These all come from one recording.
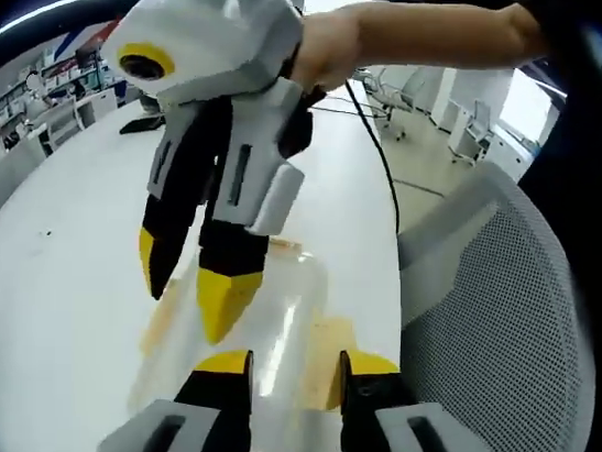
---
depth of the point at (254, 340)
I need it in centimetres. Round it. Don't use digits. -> Nineteen centimetres
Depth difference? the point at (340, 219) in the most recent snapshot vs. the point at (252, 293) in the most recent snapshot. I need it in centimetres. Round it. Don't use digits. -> Twenty-two centimetres
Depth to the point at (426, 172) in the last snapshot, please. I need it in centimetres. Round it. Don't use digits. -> Two hundred twenty-six centimetres
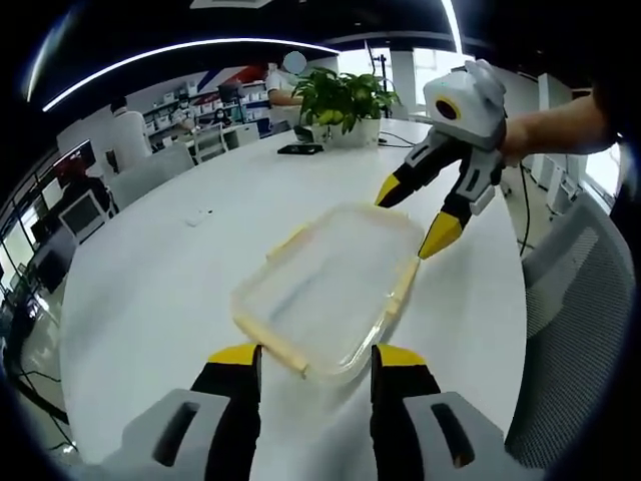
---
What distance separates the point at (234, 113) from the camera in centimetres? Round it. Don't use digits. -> Three hundred fifty-eight centimetres
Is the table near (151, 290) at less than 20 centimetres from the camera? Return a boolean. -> False
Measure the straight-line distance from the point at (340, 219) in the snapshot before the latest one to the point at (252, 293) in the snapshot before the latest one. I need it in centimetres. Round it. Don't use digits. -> Twenty-three centimetres
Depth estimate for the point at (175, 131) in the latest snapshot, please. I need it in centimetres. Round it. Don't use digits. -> Three hundred eighty-three centimetres
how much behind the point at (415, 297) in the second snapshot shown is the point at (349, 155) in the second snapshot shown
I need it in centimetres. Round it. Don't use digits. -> Forty-one centimetres
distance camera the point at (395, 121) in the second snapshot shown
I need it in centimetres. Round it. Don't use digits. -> One hundred thirty-five centimetres
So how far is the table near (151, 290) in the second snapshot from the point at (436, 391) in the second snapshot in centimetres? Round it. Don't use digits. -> Thirty-six centimetres
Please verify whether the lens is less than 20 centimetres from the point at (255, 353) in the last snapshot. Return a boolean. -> True
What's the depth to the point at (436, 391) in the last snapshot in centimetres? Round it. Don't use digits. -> Six centimetres
